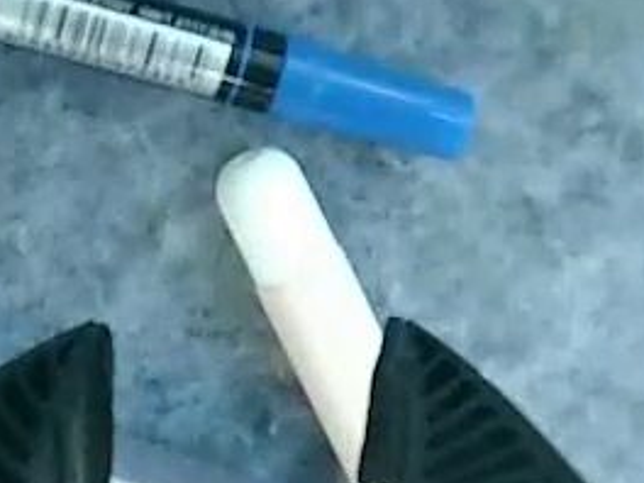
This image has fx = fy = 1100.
depth from camera for the point at (x=189, y=240)
Answer in mm. A rough figure will do.
From the lens, the point at (x=189, y=240) is about 140 millimeters away.
Depth estimate for the point at (x=64, y=235), please. Answer in mm. A rough figure will do.
The camera depth at the point at (x=64, y=235) is 137 millimeters.
The point at (x=145, y=8) vs the point at (x=611, y=462): is the first one nearer the camera?
Yes
